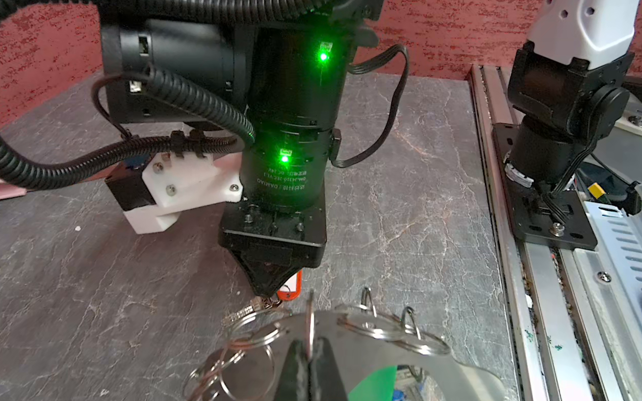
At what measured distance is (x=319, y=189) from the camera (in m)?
0.225

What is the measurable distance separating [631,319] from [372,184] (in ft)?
0.803

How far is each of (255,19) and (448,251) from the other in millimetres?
281

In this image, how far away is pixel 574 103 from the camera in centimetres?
29.9

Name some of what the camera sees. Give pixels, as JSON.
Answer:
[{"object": "green tag", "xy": [374, 388]}, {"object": "red tag", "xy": [292, 287]}, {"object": "silver metal plate", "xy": [480, 393]}]

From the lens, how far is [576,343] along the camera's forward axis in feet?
0.942

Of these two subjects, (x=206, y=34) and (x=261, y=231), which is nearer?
(x=206, y=34)

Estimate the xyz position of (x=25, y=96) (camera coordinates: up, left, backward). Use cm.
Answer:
(16.7, 50.5, -55.5)

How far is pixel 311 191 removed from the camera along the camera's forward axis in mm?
216

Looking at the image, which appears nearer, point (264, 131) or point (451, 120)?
point (264, 131)

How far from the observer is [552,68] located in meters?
0.303

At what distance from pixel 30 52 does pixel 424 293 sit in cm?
70.3

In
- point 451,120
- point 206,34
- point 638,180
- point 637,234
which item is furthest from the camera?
point 451,120

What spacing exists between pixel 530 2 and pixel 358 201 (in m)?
0.465

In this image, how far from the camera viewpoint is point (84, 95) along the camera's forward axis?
0.586 metres

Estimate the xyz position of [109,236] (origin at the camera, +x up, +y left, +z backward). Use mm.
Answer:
(-34, 223, -360)

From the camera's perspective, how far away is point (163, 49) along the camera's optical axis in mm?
133

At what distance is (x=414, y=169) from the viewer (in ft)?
1.418
